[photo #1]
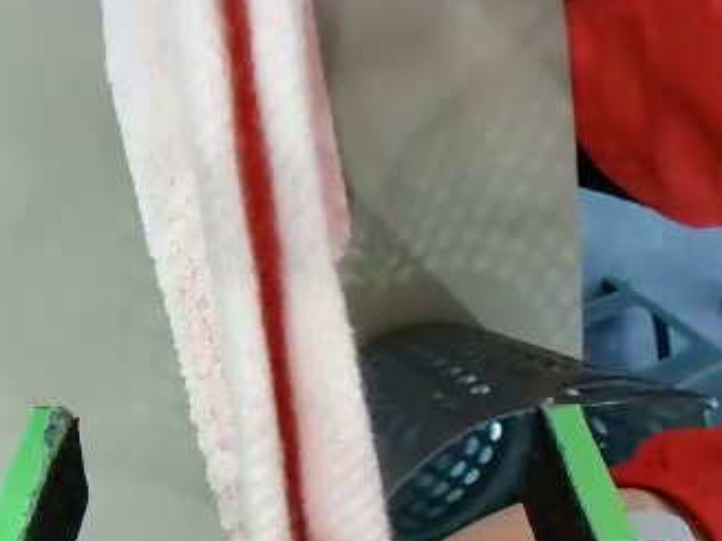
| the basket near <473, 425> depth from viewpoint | 35.9 centimetres |
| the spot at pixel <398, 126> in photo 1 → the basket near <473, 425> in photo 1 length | 24.1 centimetres |
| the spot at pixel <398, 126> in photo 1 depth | 53.1 centimetres |
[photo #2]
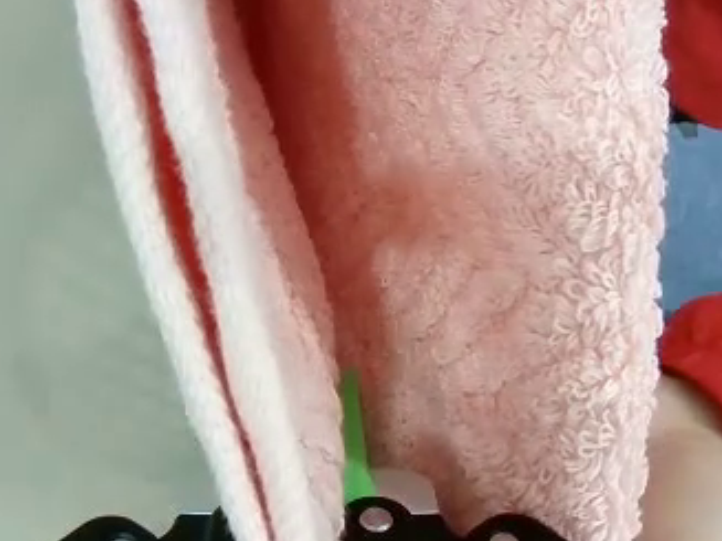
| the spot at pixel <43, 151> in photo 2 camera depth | 46.1 centimetres |
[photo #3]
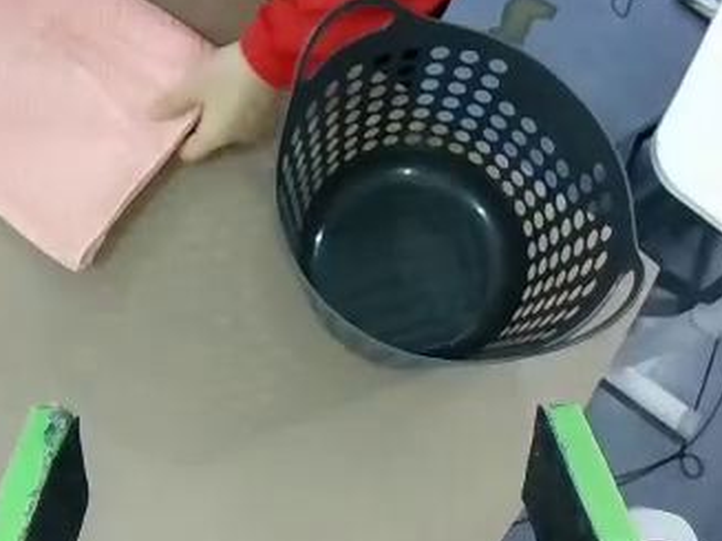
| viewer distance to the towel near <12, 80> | 69.5 centimetres |
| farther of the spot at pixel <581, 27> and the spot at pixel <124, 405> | The spot at pixel <581, 27> |
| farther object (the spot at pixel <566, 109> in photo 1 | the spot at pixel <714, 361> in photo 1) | The spot at pixel <714, 361> in photo 1 |
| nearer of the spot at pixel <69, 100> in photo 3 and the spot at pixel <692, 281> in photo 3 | The spot at pixel <69, 100> in photo 3 |
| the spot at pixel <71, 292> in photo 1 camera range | 48.7 centimetres |
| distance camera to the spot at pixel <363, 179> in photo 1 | 53.1 centimetres |
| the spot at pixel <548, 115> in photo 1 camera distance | 56.6 centimetres |
